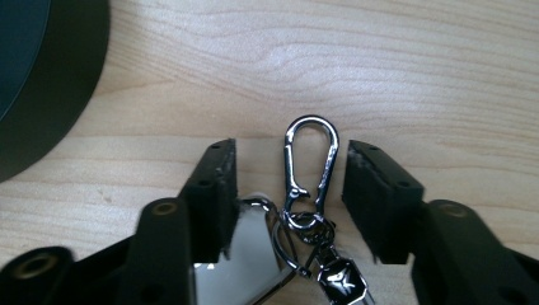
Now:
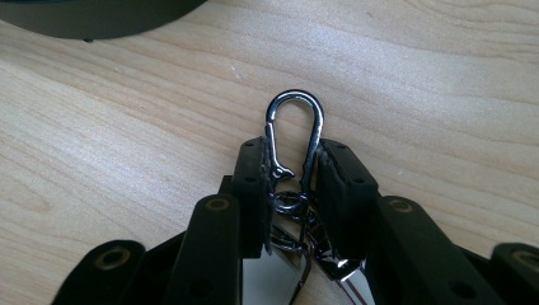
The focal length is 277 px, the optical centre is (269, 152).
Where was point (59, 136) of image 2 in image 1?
out of view
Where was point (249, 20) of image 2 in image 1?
[108, 146]
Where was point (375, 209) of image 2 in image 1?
on the gripper
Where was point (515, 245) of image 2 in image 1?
on the gripper
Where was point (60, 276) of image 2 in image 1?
out of view
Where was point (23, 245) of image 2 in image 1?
out of view
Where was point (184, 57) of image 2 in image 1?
[55, 192]
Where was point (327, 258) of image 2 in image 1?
on the gripper
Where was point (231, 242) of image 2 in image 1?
on the gripper
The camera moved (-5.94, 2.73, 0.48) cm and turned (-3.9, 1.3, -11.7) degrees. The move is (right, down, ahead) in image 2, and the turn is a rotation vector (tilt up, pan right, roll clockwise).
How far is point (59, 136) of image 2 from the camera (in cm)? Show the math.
In image 1: out of view, so can't triangulate
Estimated depth ≈ 10.9 cm
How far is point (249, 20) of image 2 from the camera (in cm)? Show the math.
In image 1: (108, 146)
Lens distortion: small
With the camera's turn undone = (108, 146) rotated by (3.9, -1.3, 11.7) degrees = (105, 93)
Parallax in x = 105 - 249 = -144 px
Pixels from centre = 105 - 269 = -164 px
Depth = (focal length · move right - pixels from centre · move ahead) / parallax = (277 · (-5.94) - (-164) · 0.48) / (-144) = (-1645.38 - (-78.72)) / (-144) = -1566.66 / (-144) = 10.9 cm
